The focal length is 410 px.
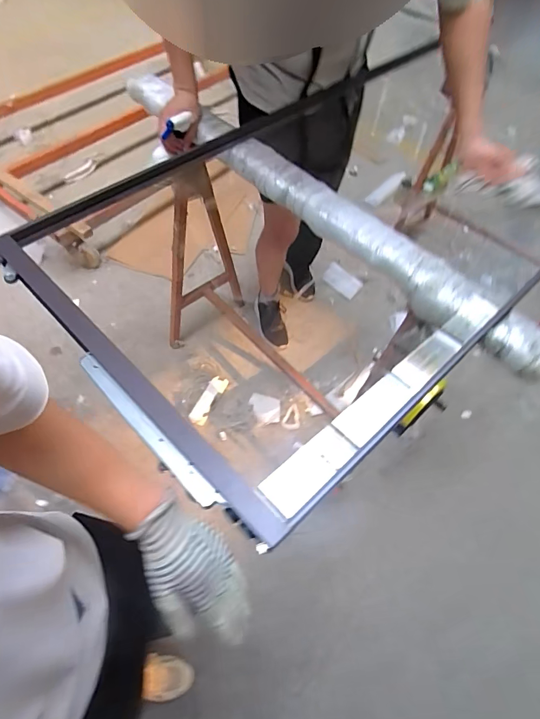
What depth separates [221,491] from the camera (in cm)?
48.9

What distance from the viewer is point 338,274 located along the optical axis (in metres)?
1.949

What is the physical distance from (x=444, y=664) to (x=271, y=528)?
1055mm

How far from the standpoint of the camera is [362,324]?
197.1cm

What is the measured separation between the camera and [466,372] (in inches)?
70.30

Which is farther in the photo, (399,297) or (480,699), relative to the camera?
(399,297)

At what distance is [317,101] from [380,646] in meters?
1.517

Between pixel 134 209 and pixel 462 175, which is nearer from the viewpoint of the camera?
pixel 462 175

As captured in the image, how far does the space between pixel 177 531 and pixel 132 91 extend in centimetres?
116.8

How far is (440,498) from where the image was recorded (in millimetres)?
1392

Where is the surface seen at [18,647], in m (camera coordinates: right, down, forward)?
(-0.164, 0.188, 0.242)

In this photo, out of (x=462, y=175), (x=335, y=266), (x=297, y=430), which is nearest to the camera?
(x=462, y=175)

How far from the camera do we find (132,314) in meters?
1.769

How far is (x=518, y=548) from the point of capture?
1.257 metres

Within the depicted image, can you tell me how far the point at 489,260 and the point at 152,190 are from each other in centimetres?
165.8

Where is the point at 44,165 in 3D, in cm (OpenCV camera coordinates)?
(-116.6, -99.0, 217.6)

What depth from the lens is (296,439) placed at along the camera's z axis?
1502 mm

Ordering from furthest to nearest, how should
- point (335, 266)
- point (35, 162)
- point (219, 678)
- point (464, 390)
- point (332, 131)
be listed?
point (35, 162) > point (335, 266) > point (464, 390) > point (332, 131) > point (219, 678)

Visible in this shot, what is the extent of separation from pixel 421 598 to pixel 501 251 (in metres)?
1.590

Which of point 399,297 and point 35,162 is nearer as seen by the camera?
point 399,297

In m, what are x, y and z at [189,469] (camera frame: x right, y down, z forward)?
(-0.103, 0.142, 0.504)

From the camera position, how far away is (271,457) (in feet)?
4.852

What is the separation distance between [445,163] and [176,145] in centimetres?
147.5
